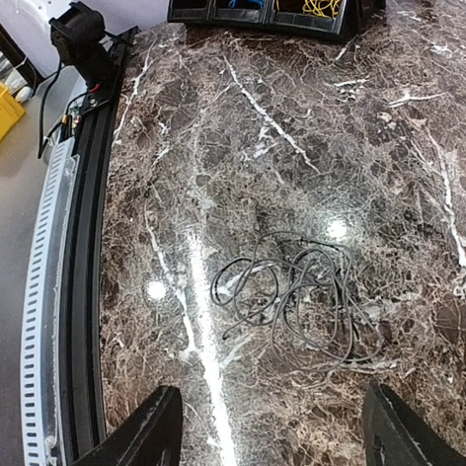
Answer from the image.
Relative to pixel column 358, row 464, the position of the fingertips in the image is higher.
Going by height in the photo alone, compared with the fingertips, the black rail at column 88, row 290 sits higher.
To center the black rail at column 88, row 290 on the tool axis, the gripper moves 19.2 centimetres to the left and 10.4 centimetres down.
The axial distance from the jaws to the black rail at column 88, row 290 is 19.5 centimetres.
